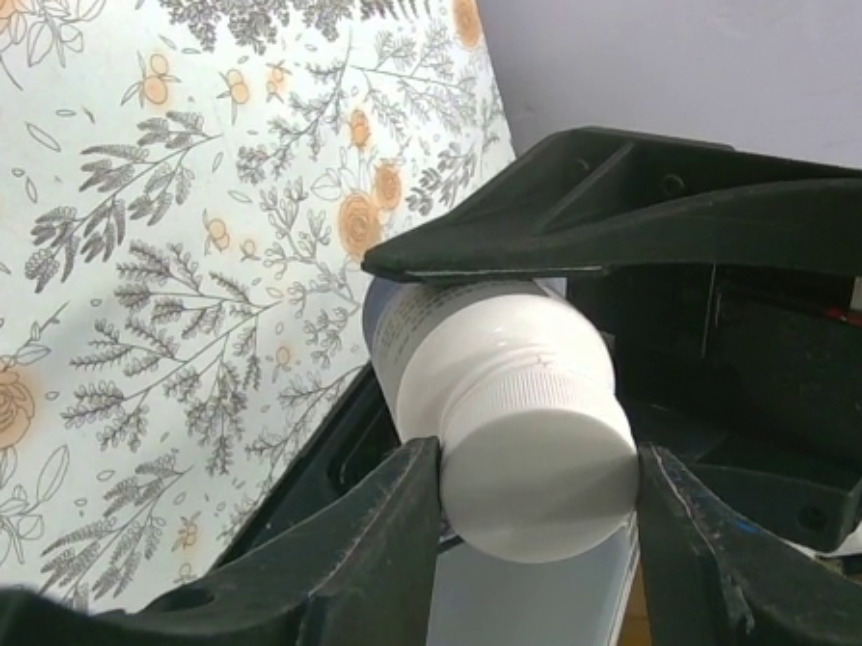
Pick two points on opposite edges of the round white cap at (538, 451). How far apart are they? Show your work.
Actual size ~ 3.9 cm
Endpoints: (538, 369), (538, 562)
Size in the image = 562 - 369 = 193 px
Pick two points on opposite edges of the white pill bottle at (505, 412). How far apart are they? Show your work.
Actual size ~ 6.0 cm
Endpoints: (469, 287), (549, 561)
Size in the image = sqrt((549 - 469)**2 + (561 - 287)**2) = 285 px
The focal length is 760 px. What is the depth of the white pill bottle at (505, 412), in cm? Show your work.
Distance = focal length * actual size / size in the image = 760 * 6.0 / 285 = 16.0 cm
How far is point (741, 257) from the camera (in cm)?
17.4
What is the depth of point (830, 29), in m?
0.547
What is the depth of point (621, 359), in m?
0.232
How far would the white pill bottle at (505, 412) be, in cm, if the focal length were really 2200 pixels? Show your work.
Distance = focal length * actual size / size in the image = 2200 * 6.0 / 285 = 46.3 cm
